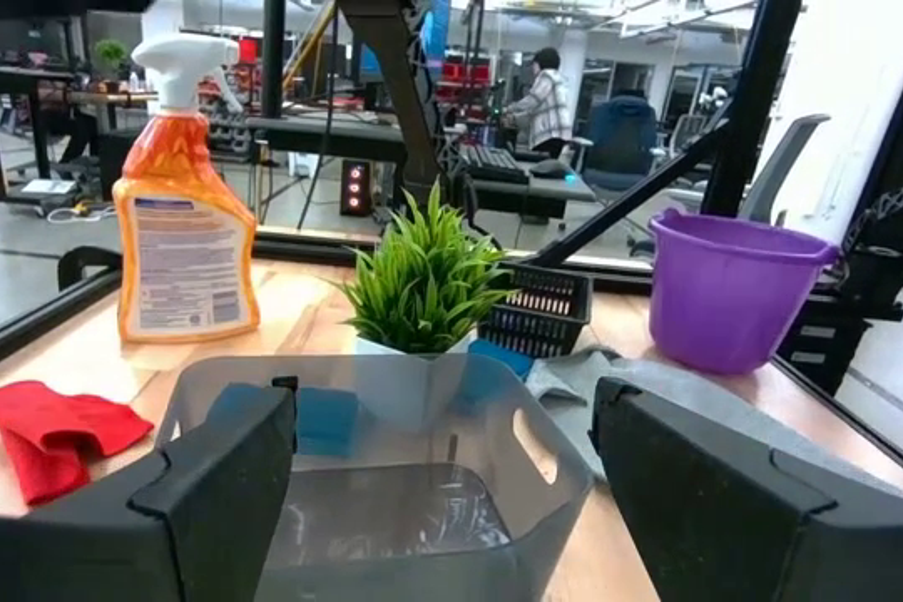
Prompt: Would tapping the red cloth at (51, 423) from the left move it closer to the middle of the image?
Response: yes

Prompt: Does the red cloth at (51, 423) appear somewhere other than right of the photo's centre?
Response: yes

